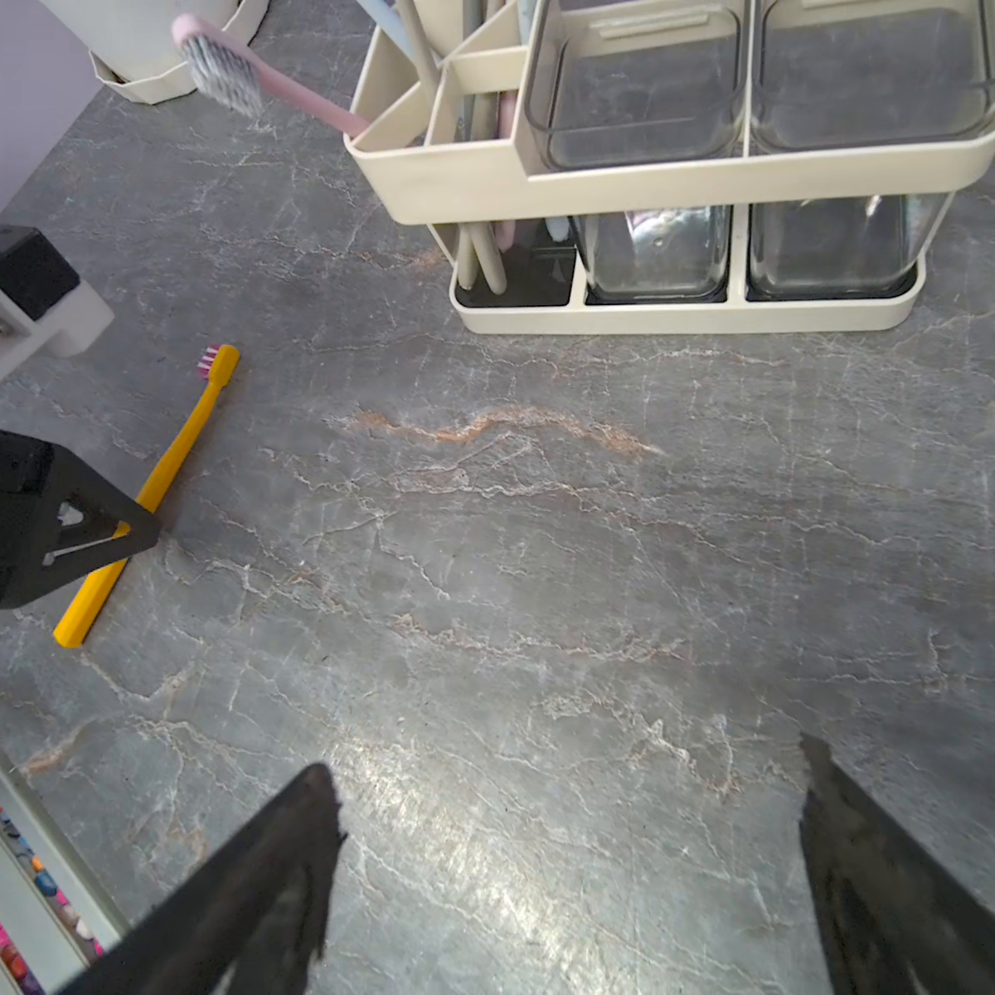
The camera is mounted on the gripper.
the toothbrush holder at (678, 185) left-right relation to gripper: Right.
TCP to the toothbrush holder at (678, 185) along tool axis: 6.3 inches.
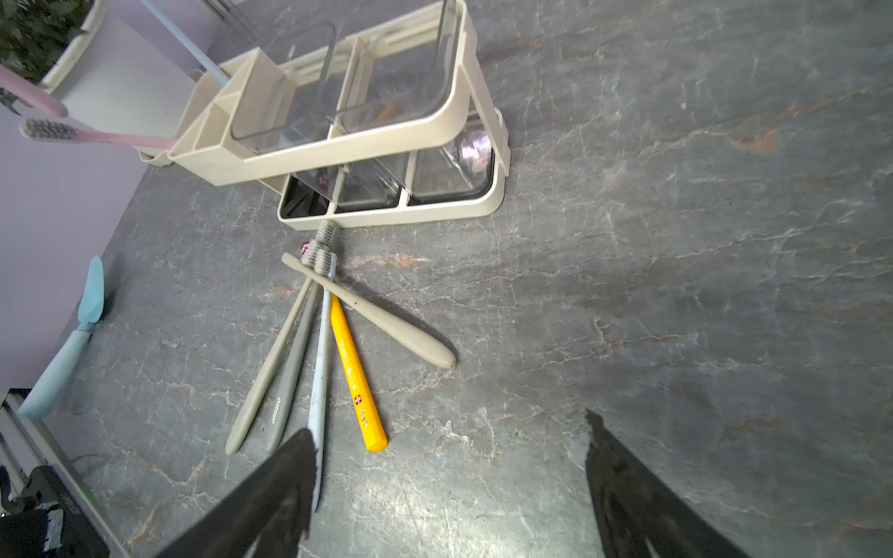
the holder at (338, 140) left-right relation to gripper: Left.
TCP to the holder at (338, 140) along tool axis: 5.0 inches.
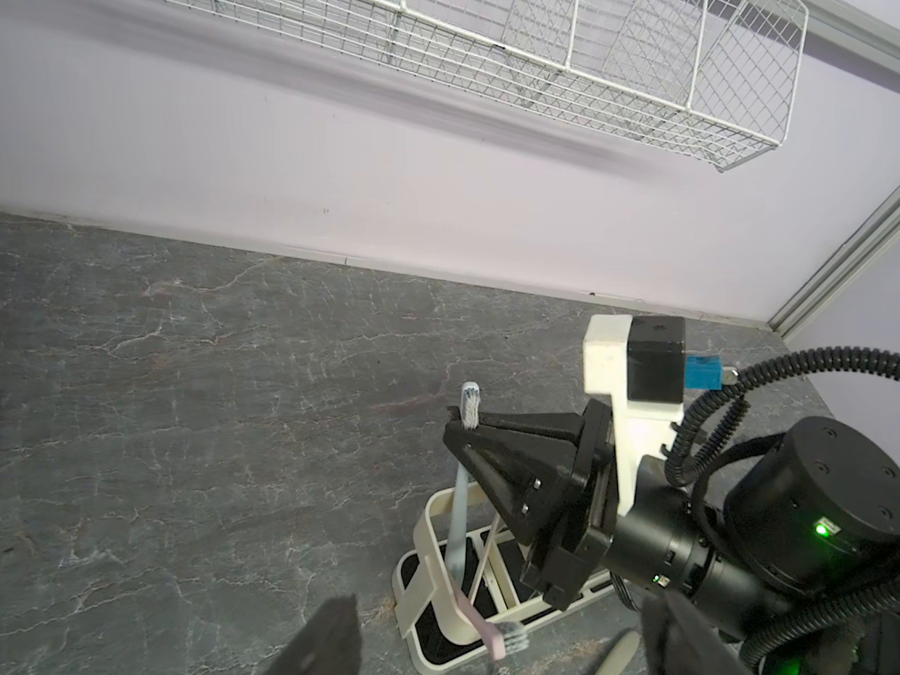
the pale blue toothbrush at (470, 407) left-right relation to gripper: Left.
TCP to the pink toothbrush at (491, 634) along tool axis: 4.7 inches.
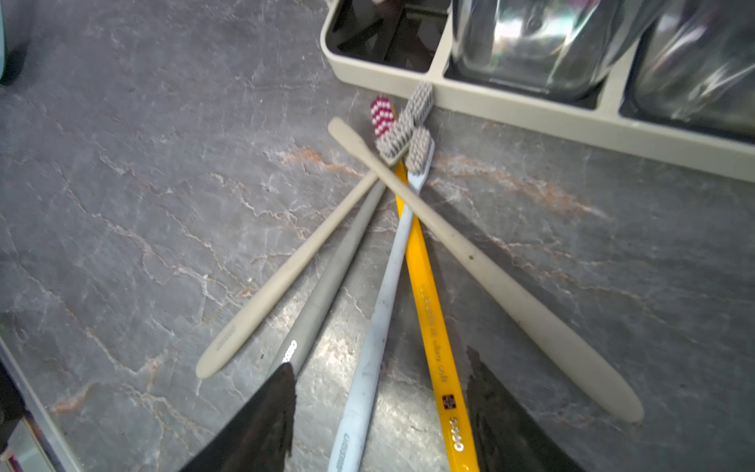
TCP to the blue brush at (380, 311) along tool axis: 1.5 inches.
